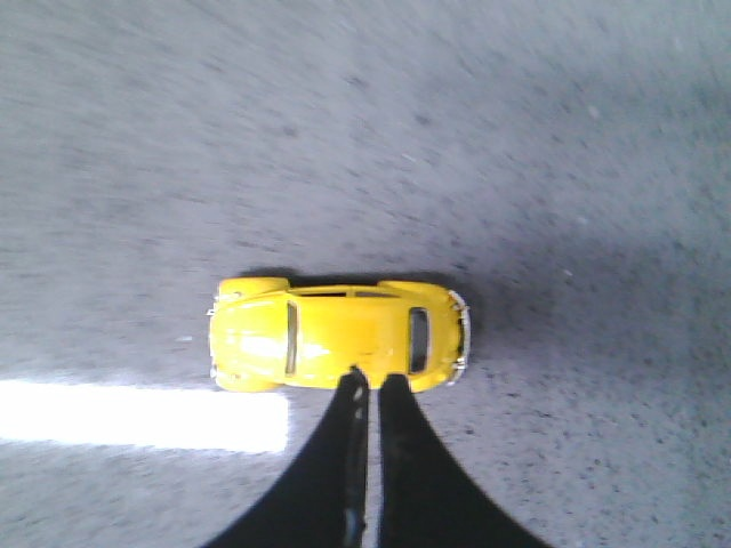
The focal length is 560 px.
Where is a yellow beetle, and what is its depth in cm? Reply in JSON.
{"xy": [278, 333], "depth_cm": 20.8}
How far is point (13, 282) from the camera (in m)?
0.250
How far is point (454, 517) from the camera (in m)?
0.068
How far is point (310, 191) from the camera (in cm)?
25.3
